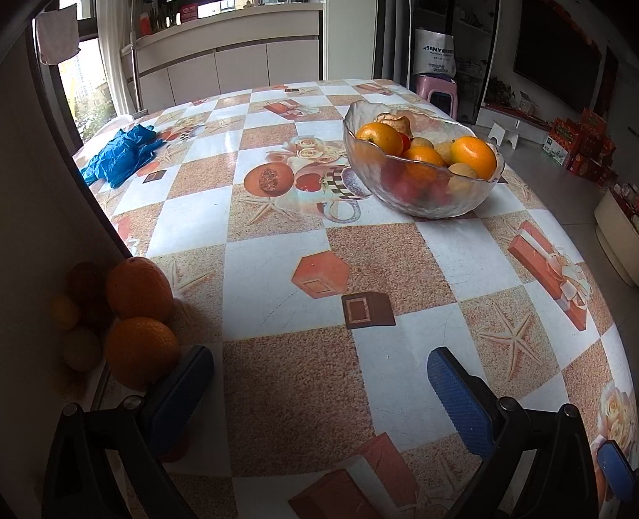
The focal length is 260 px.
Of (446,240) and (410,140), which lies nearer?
(446,240)

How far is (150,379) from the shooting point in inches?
3.11

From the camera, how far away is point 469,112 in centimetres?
161.7

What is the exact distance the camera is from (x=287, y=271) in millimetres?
141

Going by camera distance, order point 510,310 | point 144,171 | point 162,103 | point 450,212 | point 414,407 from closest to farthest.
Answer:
point 414,407, point 510,310, point 450,212, point 144,171, point 162,103

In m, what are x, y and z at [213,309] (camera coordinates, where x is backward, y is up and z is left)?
(-0.126, -0.026, 0.056)

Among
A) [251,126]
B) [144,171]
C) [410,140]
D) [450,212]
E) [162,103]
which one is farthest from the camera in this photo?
[162,103]

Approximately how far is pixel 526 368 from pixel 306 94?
0.462m

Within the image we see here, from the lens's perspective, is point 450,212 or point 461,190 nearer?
point 461,190

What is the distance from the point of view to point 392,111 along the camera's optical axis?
0.197m

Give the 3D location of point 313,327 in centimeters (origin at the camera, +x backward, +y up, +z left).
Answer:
(-12.0, -3.2, 0.3)

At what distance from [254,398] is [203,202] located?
150 mm

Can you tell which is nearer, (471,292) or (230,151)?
(471,292)

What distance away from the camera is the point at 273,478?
0.245 ft

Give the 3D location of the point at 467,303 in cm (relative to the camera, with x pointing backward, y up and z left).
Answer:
(-12.7, -2.4, -8.4)

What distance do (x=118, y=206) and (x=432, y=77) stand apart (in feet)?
5.392

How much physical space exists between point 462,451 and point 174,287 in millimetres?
175

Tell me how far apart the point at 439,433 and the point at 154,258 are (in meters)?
0.194

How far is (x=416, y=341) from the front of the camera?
11.5cm

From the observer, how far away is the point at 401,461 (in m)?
0.079

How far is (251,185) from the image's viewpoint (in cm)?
19.5

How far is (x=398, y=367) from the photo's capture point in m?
0.107

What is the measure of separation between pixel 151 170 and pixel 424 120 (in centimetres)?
28.4
